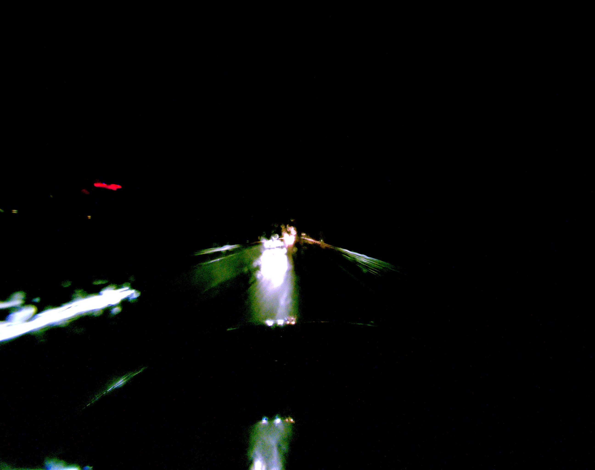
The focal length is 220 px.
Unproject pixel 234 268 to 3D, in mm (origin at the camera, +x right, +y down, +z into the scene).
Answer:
(-3249, 1658, 10741)

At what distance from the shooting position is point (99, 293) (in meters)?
3.44

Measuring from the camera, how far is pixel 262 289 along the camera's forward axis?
6595 mm

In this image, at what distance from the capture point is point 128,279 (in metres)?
3.77

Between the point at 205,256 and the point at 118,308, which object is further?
the point at 205,256

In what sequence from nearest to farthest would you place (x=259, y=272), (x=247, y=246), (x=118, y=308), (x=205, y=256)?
1. (x=118, y=308)
2. (x=205, y=256)
3. (x=259, y=272)
4. (x=247, y=246)

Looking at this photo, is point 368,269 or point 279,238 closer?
point 368,269

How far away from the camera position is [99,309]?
11.0 ft

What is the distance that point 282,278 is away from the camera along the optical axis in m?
7.99

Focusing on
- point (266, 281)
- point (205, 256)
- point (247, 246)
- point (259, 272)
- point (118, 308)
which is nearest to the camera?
point (118, 308)

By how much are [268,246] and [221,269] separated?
19547 mm

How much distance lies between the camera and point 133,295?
3589 mm

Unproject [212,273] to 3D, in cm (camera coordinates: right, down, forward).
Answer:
(-260, 116, 653)

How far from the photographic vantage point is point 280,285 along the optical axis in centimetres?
701

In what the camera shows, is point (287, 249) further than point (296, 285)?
Yes

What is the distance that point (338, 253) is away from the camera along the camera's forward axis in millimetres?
14964

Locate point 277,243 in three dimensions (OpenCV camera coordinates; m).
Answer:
(-2.85, 1.20, 26.73)

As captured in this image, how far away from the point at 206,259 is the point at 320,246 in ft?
69.4

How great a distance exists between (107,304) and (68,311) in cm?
49

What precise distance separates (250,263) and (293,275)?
199 inches

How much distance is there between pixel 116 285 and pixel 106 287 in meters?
0.12

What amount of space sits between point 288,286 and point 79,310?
4553 mm

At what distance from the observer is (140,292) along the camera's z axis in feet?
11.9
